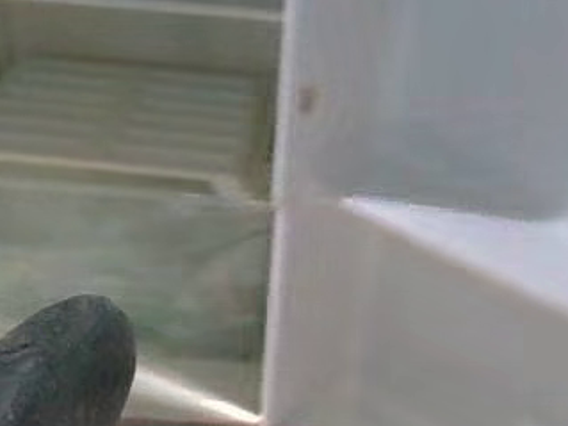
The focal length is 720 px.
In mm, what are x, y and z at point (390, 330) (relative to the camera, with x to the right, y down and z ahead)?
(65, 72, 436)

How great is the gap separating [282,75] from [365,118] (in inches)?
1.96

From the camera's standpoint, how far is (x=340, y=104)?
0.390 metres

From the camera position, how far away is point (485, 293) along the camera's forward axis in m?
0.375

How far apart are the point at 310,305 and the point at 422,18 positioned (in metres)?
0.191

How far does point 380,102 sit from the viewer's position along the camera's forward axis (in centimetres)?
38.5

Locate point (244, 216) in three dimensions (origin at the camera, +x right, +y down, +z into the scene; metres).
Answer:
(-0.038, 0.005, 0.692)

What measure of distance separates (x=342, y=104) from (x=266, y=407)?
0.246 metres

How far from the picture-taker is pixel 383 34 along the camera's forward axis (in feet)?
1.211

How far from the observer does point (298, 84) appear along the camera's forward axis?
15.30 inches

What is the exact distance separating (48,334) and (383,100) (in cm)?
32.0

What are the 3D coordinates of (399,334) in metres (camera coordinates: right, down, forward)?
(0.070, 0.074, 0.433)

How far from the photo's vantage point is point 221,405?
737 mm

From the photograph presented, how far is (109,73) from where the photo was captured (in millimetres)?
851

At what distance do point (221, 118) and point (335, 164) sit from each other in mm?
390

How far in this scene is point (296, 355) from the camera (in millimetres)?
487

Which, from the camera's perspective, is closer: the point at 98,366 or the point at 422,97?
the point at 98,366

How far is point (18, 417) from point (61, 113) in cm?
73.5

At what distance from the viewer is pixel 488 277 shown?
0.368 m
